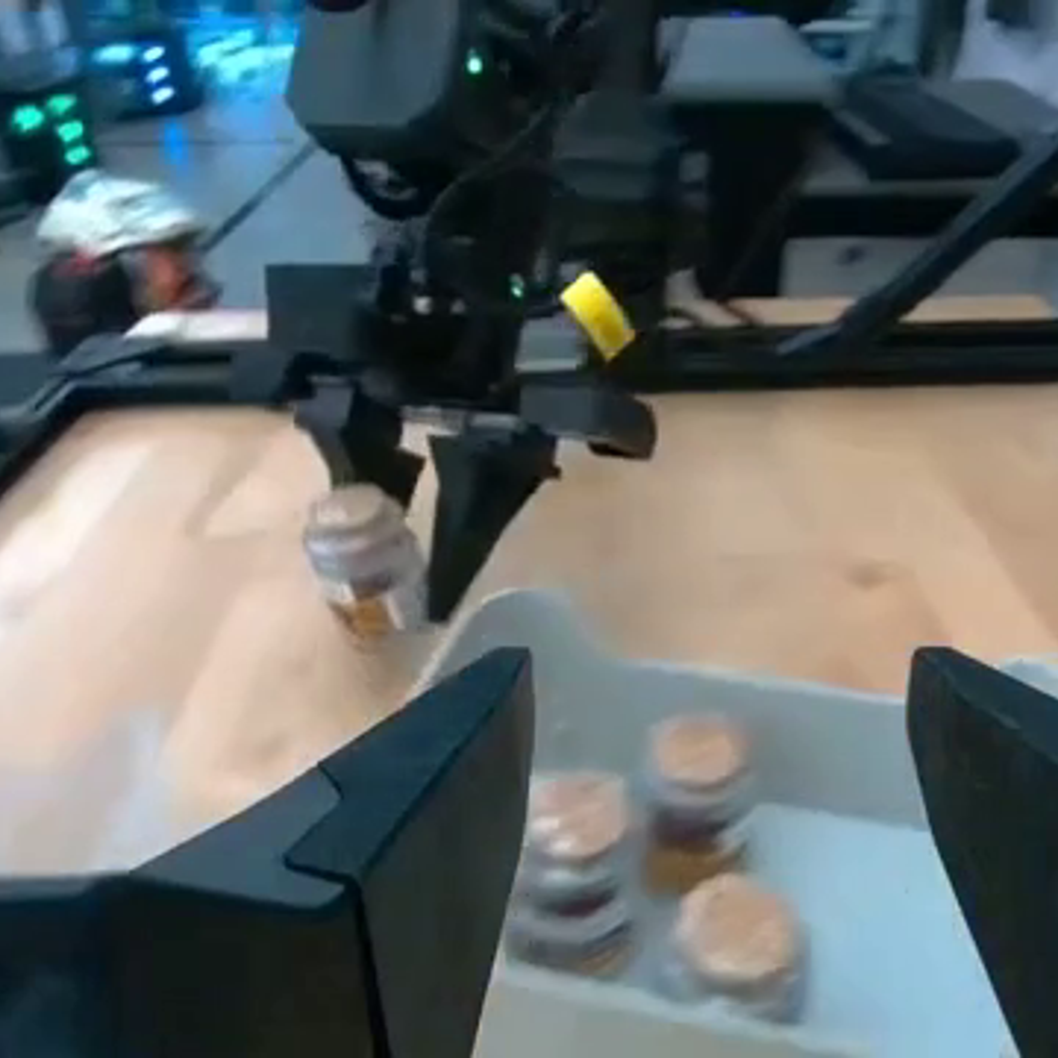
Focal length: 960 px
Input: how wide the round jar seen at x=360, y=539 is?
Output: It's about 4.0 cm across.
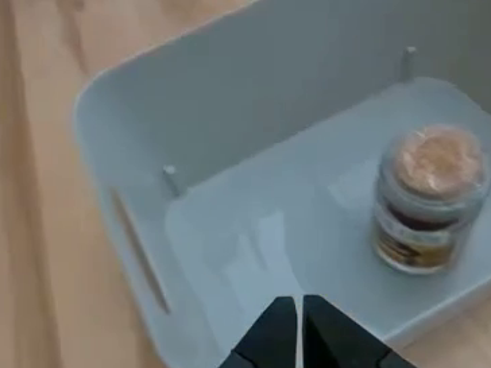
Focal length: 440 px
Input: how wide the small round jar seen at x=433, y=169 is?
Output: It's about 3.6 cm across.
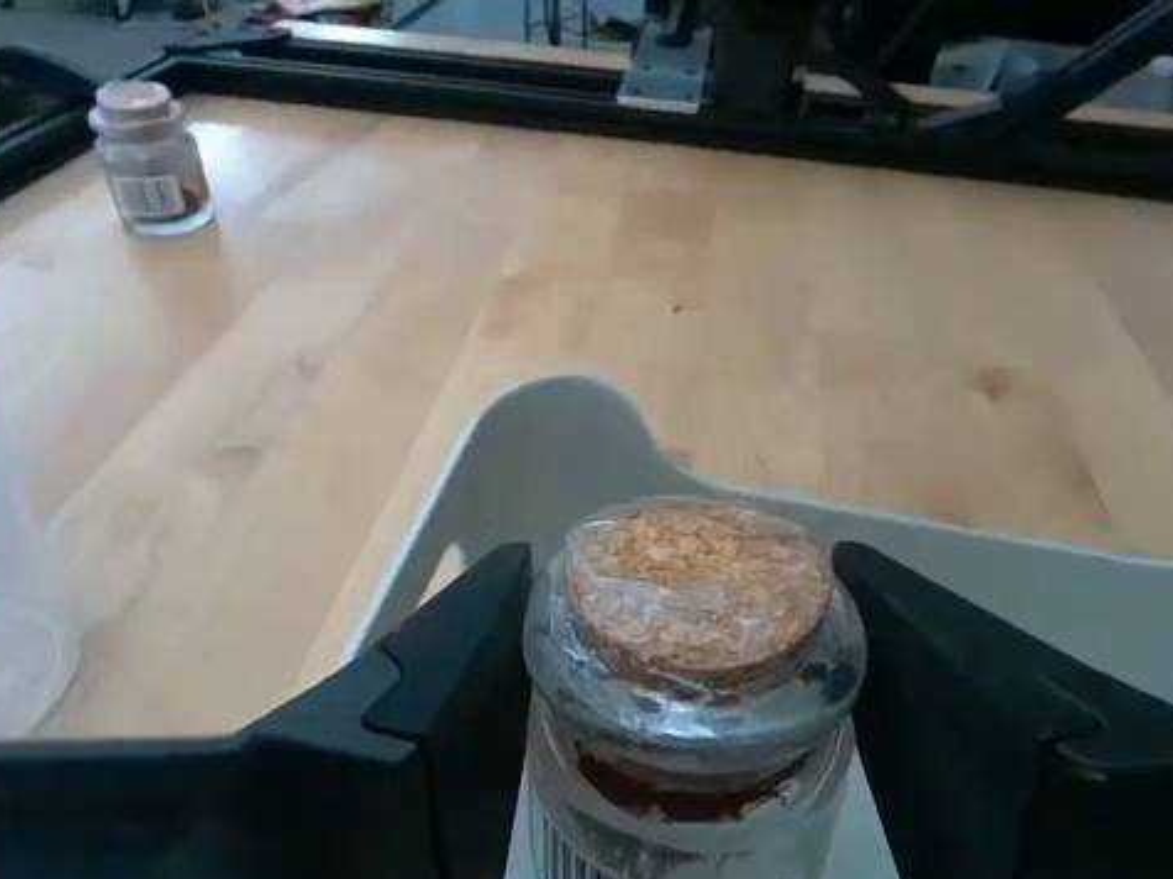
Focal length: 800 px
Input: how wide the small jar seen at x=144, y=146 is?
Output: It's about 4.0 cm across.
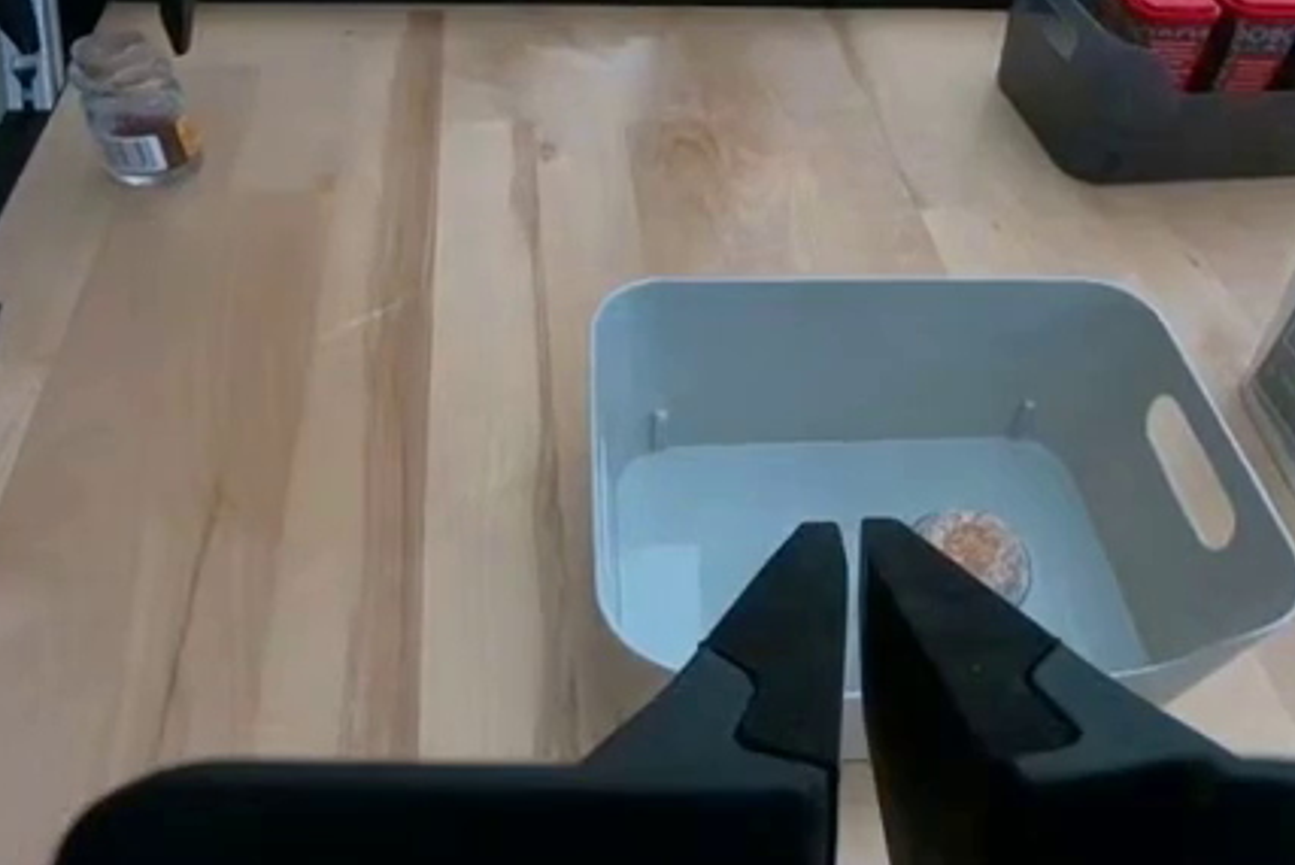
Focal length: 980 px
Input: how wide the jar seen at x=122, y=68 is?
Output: It's about 4.1 cm across.
